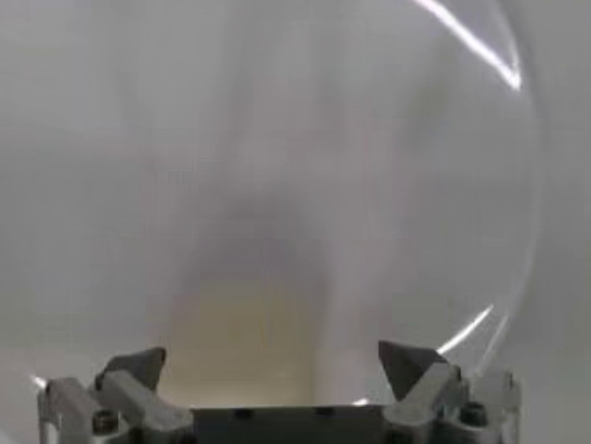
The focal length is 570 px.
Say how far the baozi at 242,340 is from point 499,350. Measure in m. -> About 0.139 m
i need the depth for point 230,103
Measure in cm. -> About 29.0 cm
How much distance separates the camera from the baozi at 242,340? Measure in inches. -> About 11.2 in
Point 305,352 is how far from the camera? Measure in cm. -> About 29.1 cm
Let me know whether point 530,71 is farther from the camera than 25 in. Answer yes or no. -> No
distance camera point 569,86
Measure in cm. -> About 32.3 cm
